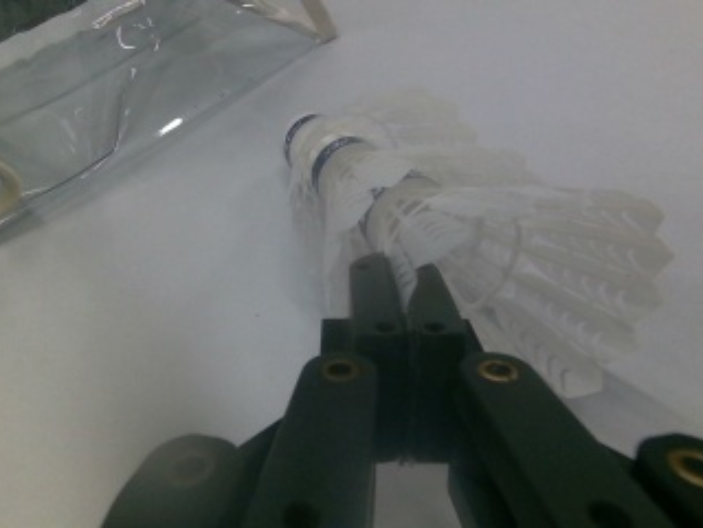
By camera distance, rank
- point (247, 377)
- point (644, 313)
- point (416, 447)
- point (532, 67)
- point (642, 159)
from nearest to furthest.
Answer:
point (416, 447)
point (644, 313)
point (247, 377)
point (642, 159)
point (532, 67)

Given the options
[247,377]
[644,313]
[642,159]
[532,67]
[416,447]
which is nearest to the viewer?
[416,447]

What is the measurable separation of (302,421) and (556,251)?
83 mm

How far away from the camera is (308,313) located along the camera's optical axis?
15.7 centimetres

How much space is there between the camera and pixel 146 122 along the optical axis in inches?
10.04

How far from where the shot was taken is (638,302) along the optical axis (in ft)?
0.370

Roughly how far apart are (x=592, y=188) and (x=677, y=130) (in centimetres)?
4.2

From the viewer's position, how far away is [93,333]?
0.565 ft

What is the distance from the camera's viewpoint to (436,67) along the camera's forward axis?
230 mm

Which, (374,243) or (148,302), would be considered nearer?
(374,243)

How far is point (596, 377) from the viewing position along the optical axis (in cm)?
10.4

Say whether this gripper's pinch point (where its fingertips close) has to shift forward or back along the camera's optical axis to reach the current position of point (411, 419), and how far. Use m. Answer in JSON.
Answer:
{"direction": "back", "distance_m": 0.035}

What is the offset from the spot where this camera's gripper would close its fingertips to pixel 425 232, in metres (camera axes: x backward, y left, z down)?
(-0.007, -0.011, -0.014)

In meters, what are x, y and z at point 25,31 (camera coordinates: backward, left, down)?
(-0.390, 0.271, -0.192)

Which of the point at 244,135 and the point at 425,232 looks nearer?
the point at 425,232

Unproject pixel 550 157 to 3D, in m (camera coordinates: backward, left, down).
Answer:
(-0.177, -0.074, -0.040)

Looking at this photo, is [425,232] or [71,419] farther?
[71,419]

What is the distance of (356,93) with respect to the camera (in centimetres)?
23.1

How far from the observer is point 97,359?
0.164 metres

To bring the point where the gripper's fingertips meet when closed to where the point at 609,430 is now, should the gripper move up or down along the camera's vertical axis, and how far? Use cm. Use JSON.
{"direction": "down", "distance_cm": 3.4}

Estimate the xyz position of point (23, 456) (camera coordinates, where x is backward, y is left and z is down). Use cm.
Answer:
(-14.7, 10.2, 6.0)

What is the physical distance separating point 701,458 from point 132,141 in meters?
0.260

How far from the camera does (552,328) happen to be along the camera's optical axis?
0.367 feet

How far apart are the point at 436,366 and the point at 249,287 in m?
0.107

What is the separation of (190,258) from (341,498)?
0.498 ft

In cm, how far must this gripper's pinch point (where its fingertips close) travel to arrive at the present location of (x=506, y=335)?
3.2

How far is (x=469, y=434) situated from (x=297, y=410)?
0.99 inches
